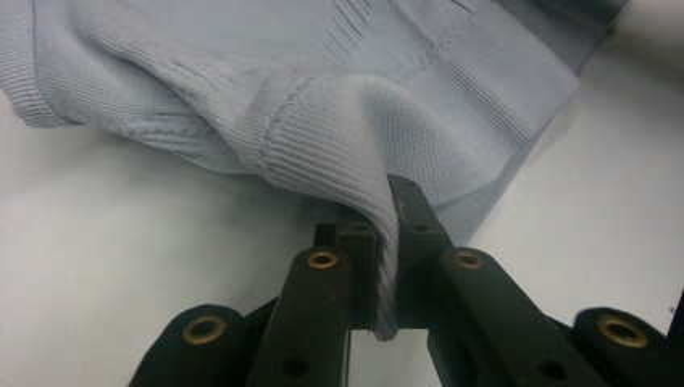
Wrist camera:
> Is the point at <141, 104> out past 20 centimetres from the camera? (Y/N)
N
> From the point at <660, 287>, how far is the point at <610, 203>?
3.8 centimetres
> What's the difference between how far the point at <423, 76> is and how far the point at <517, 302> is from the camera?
9.7 centimetres
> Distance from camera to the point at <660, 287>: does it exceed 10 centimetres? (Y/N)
Y
